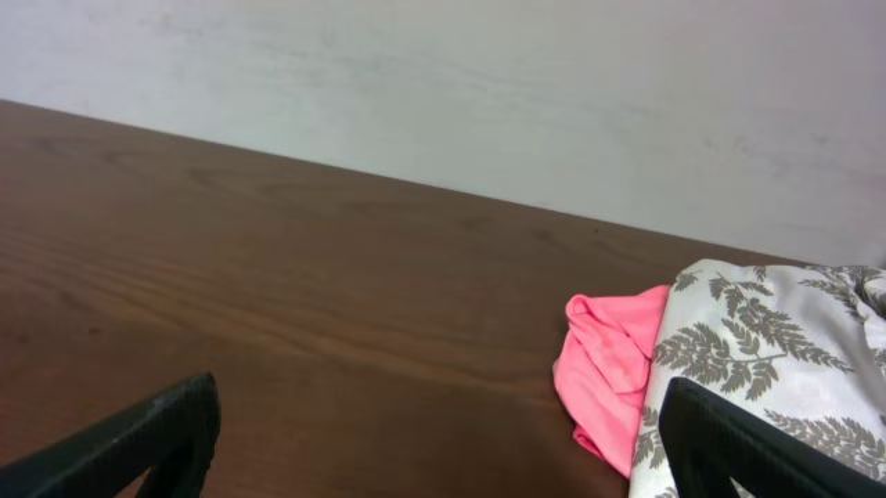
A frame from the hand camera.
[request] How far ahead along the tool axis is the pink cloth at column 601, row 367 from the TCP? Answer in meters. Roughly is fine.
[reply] about 0.18 meters
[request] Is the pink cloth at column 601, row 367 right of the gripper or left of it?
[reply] right
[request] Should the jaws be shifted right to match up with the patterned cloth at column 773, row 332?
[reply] yes
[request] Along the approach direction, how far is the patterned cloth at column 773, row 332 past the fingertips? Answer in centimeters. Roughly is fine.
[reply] about 18 centimeters
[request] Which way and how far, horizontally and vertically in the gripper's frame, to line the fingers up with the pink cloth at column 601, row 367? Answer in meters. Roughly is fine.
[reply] right by 0.11 meters; down by 0.14 meters
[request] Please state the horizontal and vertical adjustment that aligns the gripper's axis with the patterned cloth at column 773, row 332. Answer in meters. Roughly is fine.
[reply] right by 0.23 meters; down by 0.11 meters
